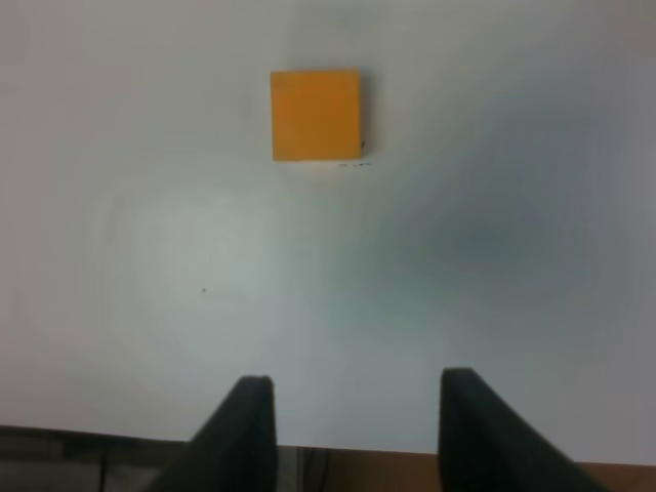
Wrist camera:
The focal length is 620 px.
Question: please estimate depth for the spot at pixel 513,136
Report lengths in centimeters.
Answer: 32.3

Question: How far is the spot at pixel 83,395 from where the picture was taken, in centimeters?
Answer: 33.9

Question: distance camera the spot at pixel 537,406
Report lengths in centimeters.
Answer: 33.6

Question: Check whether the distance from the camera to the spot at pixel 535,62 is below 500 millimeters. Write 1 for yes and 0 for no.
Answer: 1

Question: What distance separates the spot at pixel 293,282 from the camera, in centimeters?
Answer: 33.2

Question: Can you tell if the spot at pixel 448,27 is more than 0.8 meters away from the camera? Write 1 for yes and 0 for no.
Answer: 0

